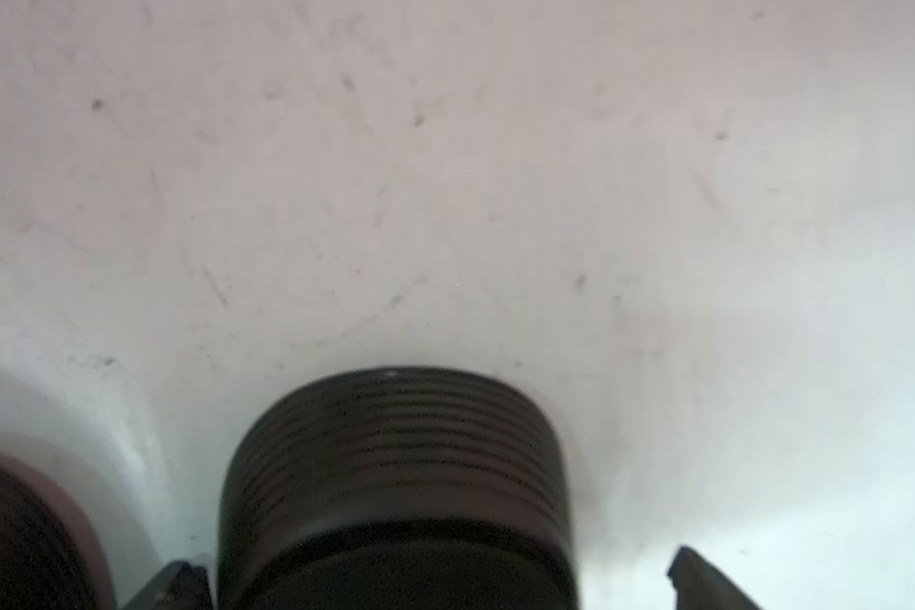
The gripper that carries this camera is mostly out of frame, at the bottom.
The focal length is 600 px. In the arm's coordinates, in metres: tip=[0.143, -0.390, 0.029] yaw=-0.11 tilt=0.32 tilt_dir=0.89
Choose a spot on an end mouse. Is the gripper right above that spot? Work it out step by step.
End mouse: pixel (396, 585)
Spot straight below the gripper: (433, 597)
Gap right in the image ≈ -0.007 m
Gap up in the image ≈ 0.008 m
Image right, in the arm's axes = (cos(yaw), sin(yaw)) = (cos(-0.11), sin(-0.11)) = (0.994, -0.110)
Image up, in the arm's axes = (-sin(yaw), cos(yaw)) = (0.110, 0.994)
Move = gap right × image right + gap up × image up = -0.007 × (0.994, -0.110) + 0.008 × (0.110, 0.994) = (-0.006, 0.009) m
Target = tip + move = (0.143, -0.390) + (-0.006, 0.009) = (0.137, -0.381) m
Length of the move = √((-0.006)² + 0.009²) = 0.011 m
Lined up (within 0.02 m)? 0.011 < 0.02, so yes
